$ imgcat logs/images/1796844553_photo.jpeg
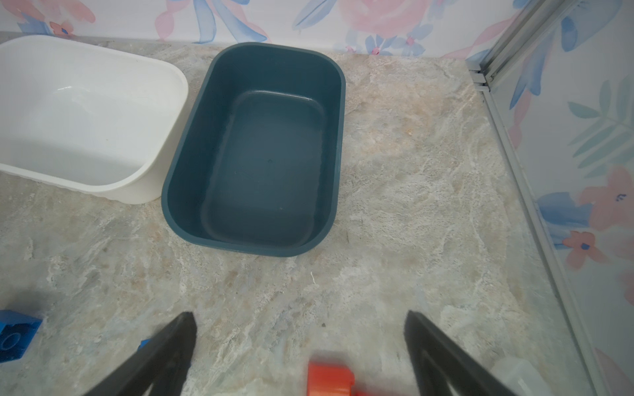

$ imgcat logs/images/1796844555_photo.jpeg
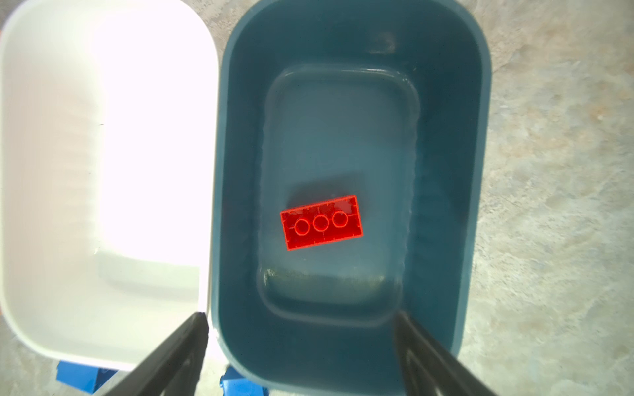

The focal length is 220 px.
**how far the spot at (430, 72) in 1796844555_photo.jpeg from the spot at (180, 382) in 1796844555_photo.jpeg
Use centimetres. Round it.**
22 centimetres

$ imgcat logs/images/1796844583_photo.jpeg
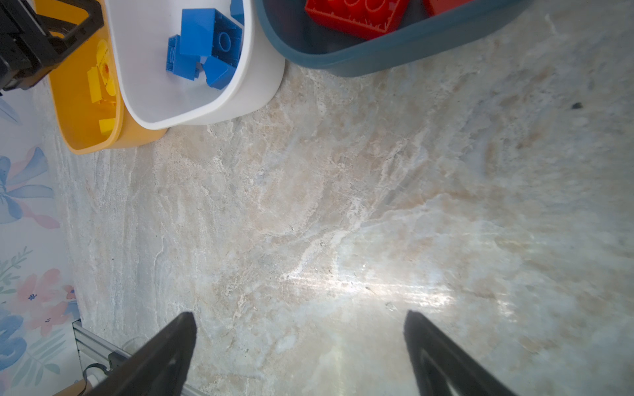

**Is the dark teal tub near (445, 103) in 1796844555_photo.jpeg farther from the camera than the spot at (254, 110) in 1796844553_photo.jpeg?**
no

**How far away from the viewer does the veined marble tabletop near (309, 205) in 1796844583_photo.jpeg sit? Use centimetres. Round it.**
21 centimetres

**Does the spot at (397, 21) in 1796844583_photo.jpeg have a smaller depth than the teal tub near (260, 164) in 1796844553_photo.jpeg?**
yes

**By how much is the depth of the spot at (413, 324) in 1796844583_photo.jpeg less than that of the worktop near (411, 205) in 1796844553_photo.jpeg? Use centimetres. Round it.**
20 centimetres

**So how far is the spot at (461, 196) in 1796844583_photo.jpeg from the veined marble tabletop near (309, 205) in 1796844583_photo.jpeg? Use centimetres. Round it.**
12 centimetres

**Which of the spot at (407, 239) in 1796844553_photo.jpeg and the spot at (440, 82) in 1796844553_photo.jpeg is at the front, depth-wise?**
the spot at (407, 239) in 1796844553_photo.jpeg

